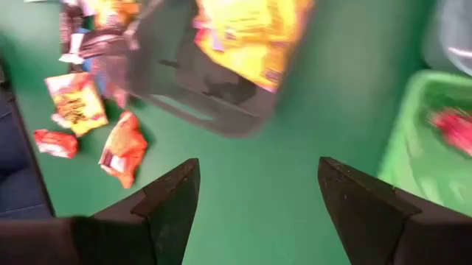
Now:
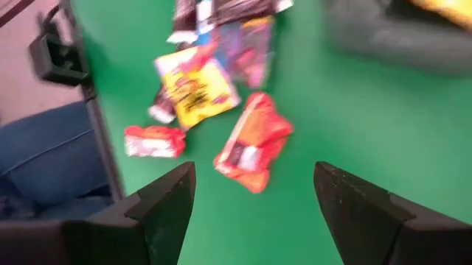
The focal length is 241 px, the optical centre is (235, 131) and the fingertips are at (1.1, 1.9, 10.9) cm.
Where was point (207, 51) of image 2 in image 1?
[82, 78]
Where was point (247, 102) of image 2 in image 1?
[117, 120]
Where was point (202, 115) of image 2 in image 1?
[87, 126]
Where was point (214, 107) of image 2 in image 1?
[93, 122]
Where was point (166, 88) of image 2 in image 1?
[57, 103]
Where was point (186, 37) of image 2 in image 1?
[73, 59]
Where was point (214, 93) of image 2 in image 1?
[91, 112]
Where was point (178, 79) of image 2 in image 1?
[62, 99]
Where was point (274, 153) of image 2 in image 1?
[137, 161]
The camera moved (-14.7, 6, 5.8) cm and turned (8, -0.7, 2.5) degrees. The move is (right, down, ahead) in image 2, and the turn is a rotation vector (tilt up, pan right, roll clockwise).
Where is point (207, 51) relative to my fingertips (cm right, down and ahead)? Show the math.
In image 1: (82, 78)
Lens distortion: small
Without the rotation = (82, 78) rotated by (-8, 0.7, -2.5) degrees = (87, 119)
Shift in x = 87 - 207 = -120 px
Pixels from centre = 87 - 235 = -148 px
Depth = (focal length × move right - pixels from centre × move ahead) / shift = (241 × (-14.7) - (-148) × 5.8) / (-120) = (-3542.7 - (-858.4)) / (-120) = -2684.3 / (-120) = 22.4 cm
Right of the camera = (x - centre x) × depth / focal length = (207 - 235) × 22.4 / 241 = -2.6 cm
Down from the camera = (y - centre y) × depth / focal length = (51 - 131) × 22.4 / 241 = -7.4 cm
Offset = (right, down, depth) - fingertips = (-2.6, -7.4, 22.4) - (1.1, 1.9, 10.9) = (-3.7, -9.3, 11.5) cm
Is that point where the fingertips would close? no
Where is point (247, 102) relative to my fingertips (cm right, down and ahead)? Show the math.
In image 1: (117, 120)
Lens distortion: small
Without the rotation = (117, 120) rotated by (-8, 0.7, -2.5) degrees = (120, 159)
Shift in x = 120 - 247 = -127 px
Pixels from centre = 120 - 235 = -115 px
Depth = (focal length × move right - pixels from centre × move ahead) / shift = (241 × (-14.7) - (-115) × 5.8) / (-127) = (-3542.7 - (-667)) / (-127) = -2875.7 / (-127) = 22.6 cm
Right of the camera = (x - centre x) × depth / focal length = (247 - 235) × 22.6 / 241 = 1.1 cm
Down from the camera = (y - centre y) × depth / focal length = (102 - 131) × 22.6 / 241 = -2.7 cm
Offset = (right, down, depth) - fingertips = (1.1, -2.7, 22.6) - (1.1, 1.9, 10.9) = (0.0, -4.6, 11.7) cm
Is that point where the fingertips would close? no
